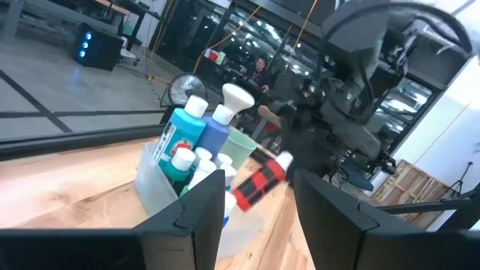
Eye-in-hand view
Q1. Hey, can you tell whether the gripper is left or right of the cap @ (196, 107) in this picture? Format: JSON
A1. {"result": "right"}

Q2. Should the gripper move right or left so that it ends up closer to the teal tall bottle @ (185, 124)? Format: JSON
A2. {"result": "left"}

